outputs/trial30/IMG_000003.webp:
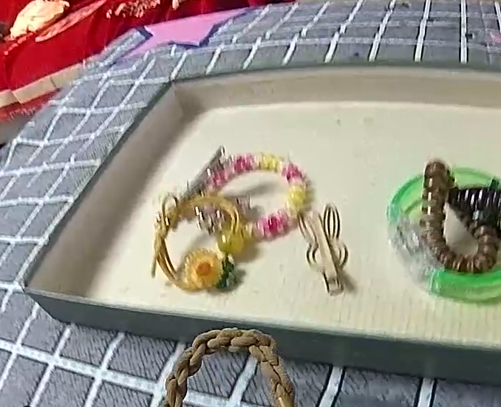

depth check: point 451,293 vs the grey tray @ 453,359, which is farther point 451,293
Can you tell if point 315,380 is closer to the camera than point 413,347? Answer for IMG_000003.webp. No.
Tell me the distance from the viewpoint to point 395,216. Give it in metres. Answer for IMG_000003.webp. 0.213
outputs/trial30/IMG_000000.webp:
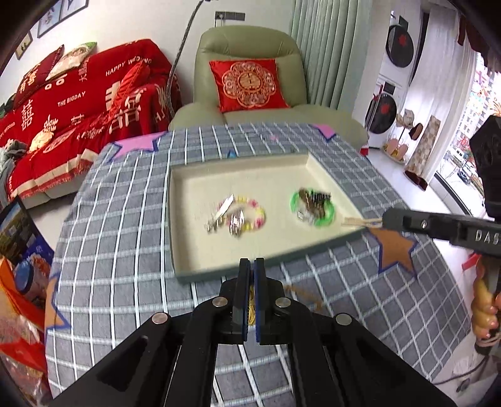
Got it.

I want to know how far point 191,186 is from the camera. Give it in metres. 0.264
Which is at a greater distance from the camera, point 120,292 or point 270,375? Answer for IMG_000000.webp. point 120,292
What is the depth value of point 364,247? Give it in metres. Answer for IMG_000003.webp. 0.222
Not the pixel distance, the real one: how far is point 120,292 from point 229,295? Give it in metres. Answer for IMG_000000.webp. 0.135
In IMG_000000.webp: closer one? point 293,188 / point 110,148 point 293,188
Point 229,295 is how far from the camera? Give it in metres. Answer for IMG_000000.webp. 0.084
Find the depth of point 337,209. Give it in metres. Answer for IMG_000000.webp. 0.257
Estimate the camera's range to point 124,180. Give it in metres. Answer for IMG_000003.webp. 0.313
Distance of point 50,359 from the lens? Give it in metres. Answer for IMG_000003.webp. 0.234
